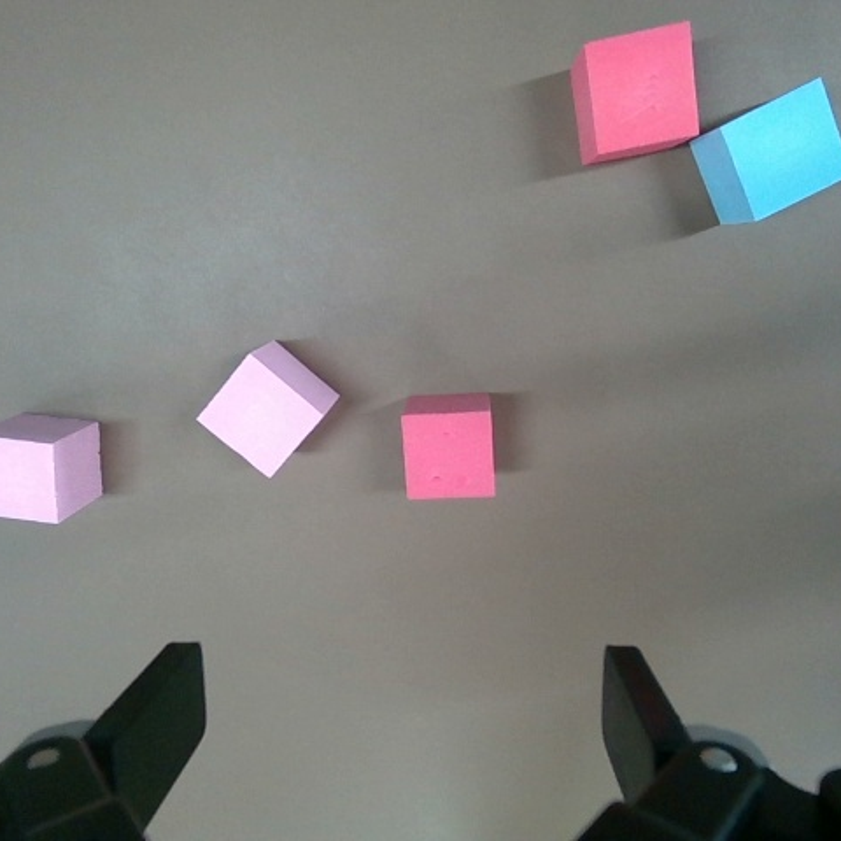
What's the planar correction from the current tool axis to the light blue block at (780, 153)?
[A] 0.206 metres to the left / 0.202 metres up [B] 0.206 metres to the right / 0.202 metres up [C] 0.206 metres to the left / 0.202 metres down [D] 0.206 metres to the right / 0.202 metres down
B
find the forward offset of the bright pink block at (445, 428) from the fingertips along the gripper's axis
[A] 0.067 metres [B] 0.290 metres [C] 0.032 metres [D] 0.140 metres
B
in gripper frame, up/down to the bright pink block at (445, 428)?
[A] 0.037 metres down [B] 0.037 metres up
B
How deep is the light blue block at (780, 153) relative to the fingertips, in the gripper's pointing direction?
[A] 0.249 metres [B] 0.692 metres [C] 0.350 metres [D] 0.492 metres
A
